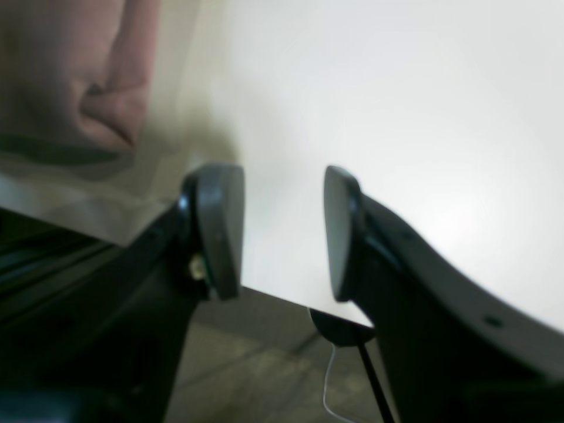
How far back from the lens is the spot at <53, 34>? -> 0.169m
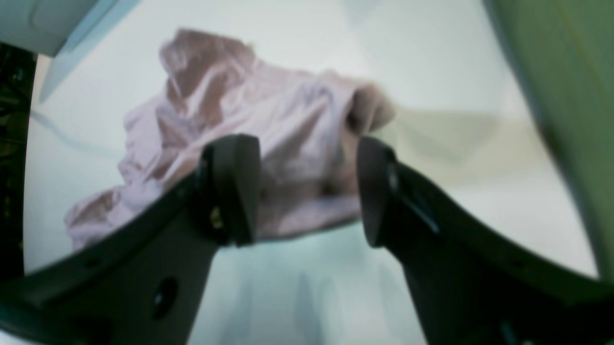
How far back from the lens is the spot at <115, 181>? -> 0.419m
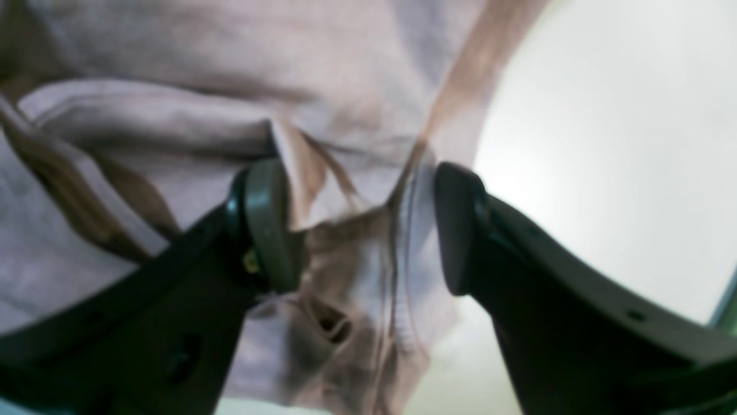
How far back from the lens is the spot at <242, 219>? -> 0.083m
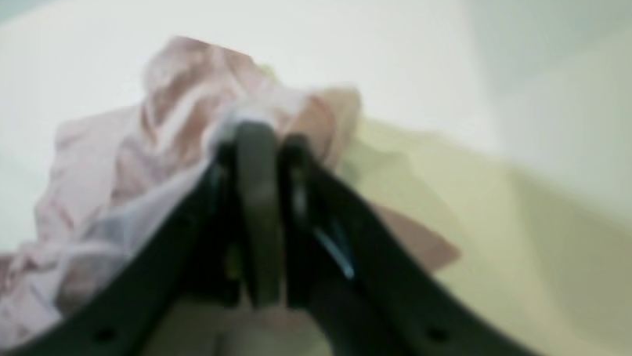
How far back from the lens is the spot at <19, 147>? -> 0.455m
